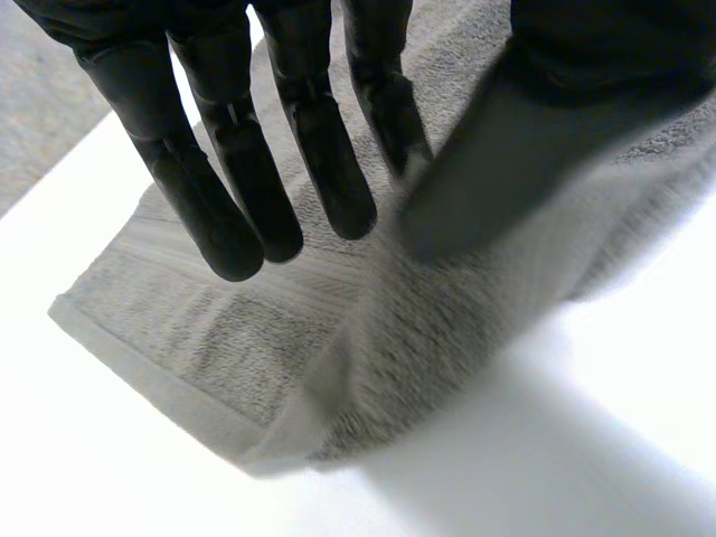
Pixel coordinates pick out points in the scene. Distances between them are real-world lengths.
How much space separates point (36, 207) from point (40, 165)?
0.09 metres

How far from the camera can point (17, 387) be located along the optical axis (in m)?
0.35

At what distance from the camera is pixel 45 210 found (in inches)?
21.86

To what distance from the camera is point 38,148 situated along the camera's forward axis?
24.18 inches

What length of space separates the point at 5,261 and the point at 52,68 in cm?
27.1

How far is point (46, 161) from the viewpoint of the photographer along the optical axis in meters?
0.62

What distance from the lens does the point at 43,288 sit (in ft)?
1.44

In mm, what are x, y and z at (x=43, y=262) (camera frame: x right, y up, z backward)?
(-344, 11, -474)

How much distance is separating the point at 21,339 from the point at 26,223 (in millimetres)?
238

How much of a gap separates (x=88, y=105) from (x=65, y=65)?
0.06 meters

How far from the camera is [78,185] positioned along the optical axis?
1.812ft

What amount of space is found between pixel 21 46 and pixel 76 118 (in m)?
0.10

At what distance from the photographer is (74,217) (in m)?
0.50

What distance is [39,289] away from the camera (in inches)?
17.38

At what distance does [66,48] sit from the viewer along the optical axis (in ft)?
1.94

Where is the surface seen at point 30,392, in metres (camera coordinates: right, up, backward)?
(-0.258, -0.094, -0.342)

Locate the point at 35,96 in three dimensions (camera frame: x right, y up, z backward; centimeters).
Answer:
(-44.0, 23.8, -59.1)
